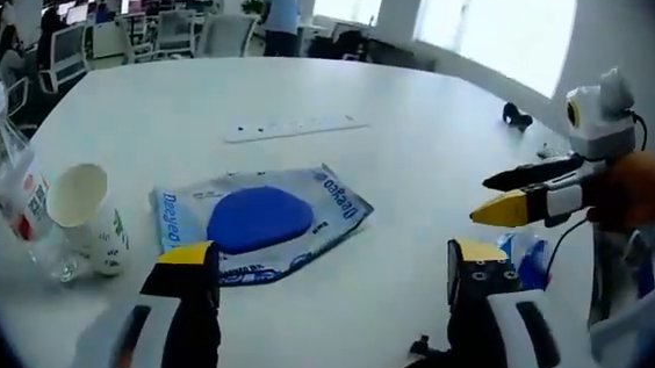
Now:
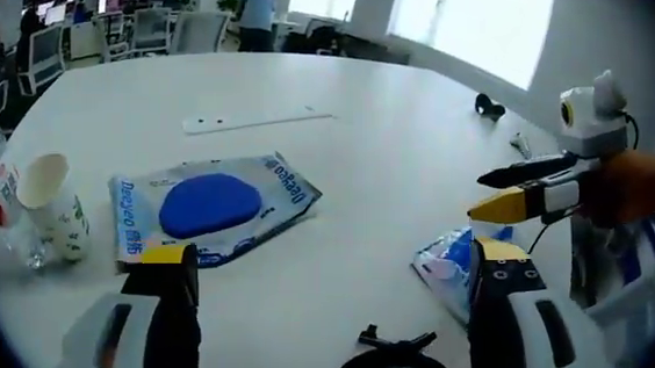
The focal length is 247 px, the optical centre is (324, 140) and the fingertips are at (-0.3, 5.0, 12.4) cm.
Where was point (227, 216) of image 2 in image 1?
[278, 231]
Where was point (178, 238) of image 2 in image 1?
[228, 253]
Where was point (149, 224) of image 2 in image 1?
[196, 239]
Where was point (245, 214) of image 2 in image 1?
[297, 229]
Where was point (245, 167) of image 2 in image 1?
[293, 180]
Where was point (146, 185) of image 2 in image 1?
[190, 197]
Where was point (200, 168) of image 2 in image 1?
[246, 181]
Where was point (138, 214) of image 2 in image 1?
[183, 228]
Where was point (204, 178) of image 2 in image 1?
[252, 190]
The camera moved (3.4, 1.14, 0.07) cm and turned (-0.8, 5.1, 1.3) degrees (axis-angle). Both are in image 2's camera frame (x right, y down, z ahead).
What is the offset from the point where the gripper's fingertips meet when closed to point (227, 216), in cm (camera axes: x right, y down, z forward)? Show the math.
In image 1: (278, 231)
Lens distortion: too large to triangulate
Estimated depth ≈ 21.7 cm
Right of the camera ≈ -9.5 cm
Down from the camera ≈ 7.3 cm
Offset = (right, down, depth) − fingertips = (-9.5, 7.3, 21.7) − (-0.3, 5.0, 12.4) = (-9.2, 2.3, 9.3) cm
Is that point where the fingertips would close? no
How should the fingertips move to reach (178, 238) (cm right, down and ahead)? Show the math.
In image 1: (228, 253)
Lens distortion: too large to triangulate
Estimated depth ≈ 18.4 cm
Right of the camera ≈ -13.5 cm
Down from the camera ≈ 9.0 cm
Offset = (right, down, depth) − fingertips = (-13.5, 9.0, 18.4) − (-0.3, 5.0, 12.4) = (-13.2, 4.0, 6.0) cm
Is that point where the fingertips would close? no
